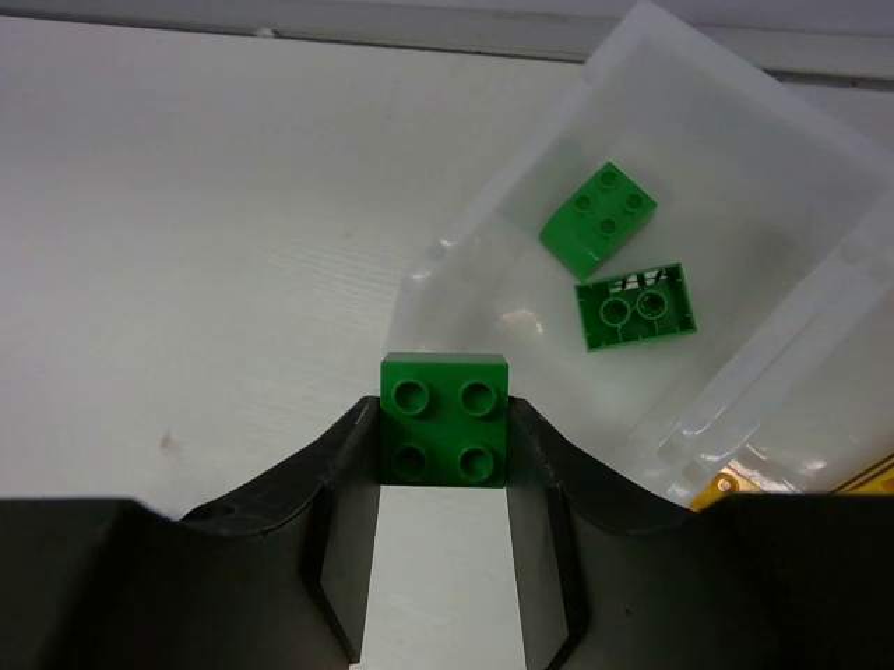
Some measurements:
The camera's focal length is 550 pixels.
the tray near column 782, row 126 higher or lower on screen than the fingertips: Higher.
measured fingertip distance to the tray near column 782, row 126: 158 mm.
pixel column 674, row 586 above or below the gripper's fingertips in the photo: Below.
